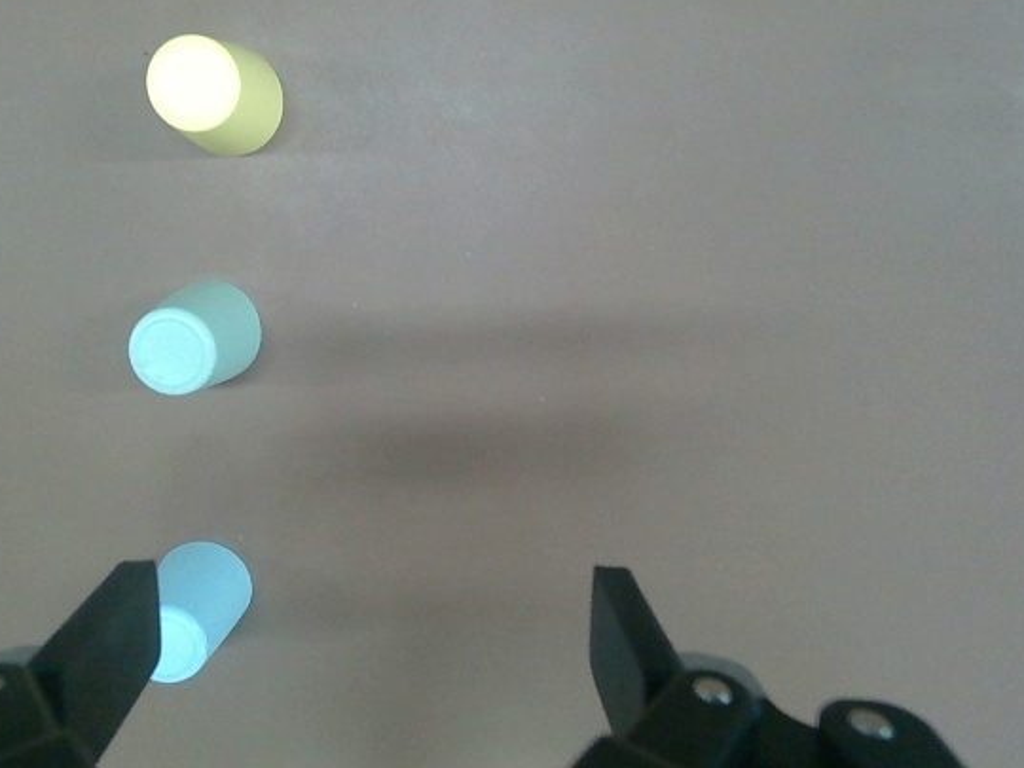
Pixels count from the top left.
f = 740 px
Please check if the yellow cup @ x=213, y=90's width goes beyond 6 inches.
No.
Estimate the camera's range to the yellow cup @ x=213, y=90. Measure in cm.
43.6 centimeters.
